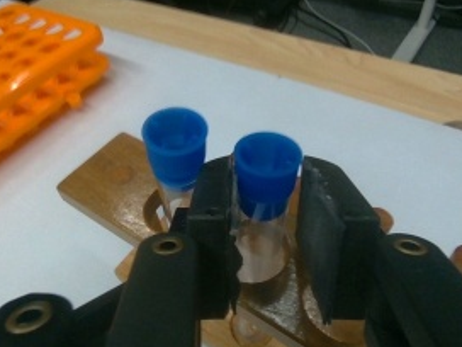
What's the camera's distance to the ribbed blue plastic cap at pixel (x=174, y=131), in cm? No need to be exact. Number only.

9

